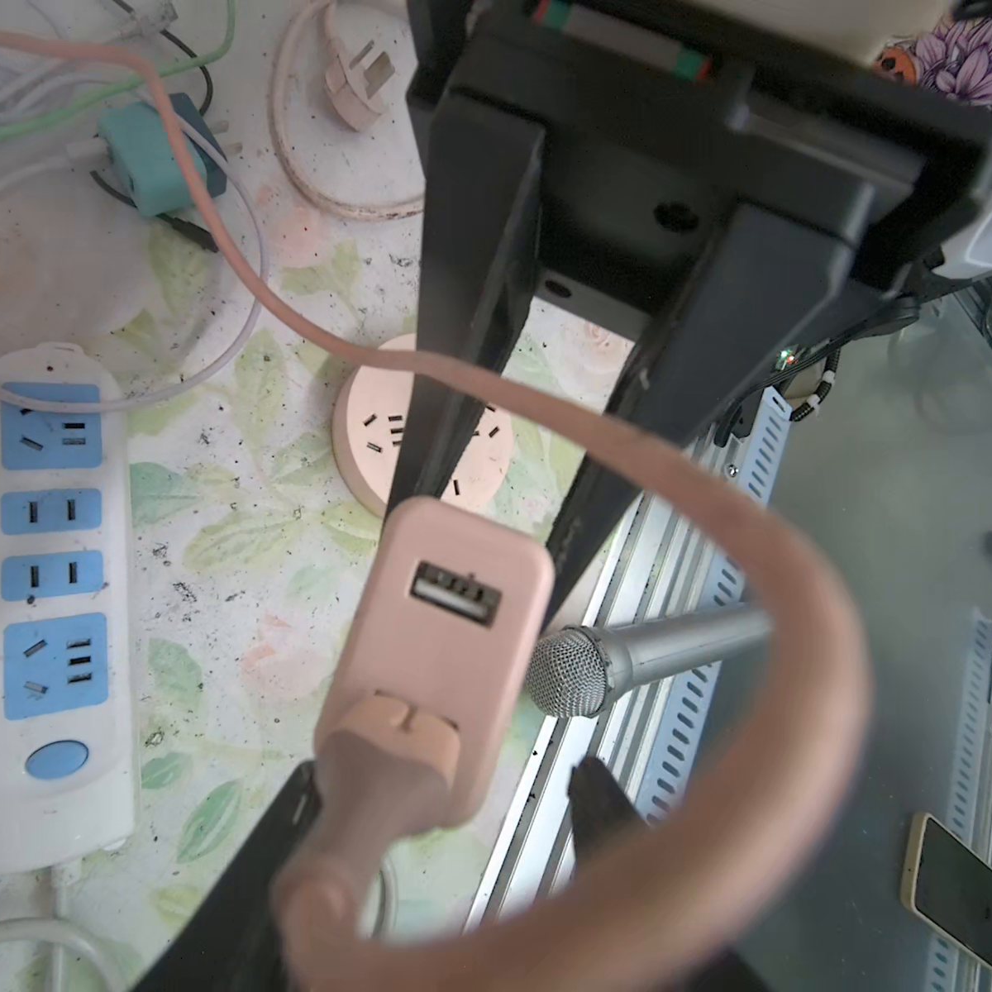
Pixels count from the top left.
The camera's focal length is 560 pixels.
Asked to hand over the right-hand one of the two as seen in the picture, which would you give, the USB port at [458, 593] or the white power strip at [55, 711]?
Answer: The USB port
Trimming one side off the image so that the white power strip stays in, which side goes, the right or left?
Answer: Right
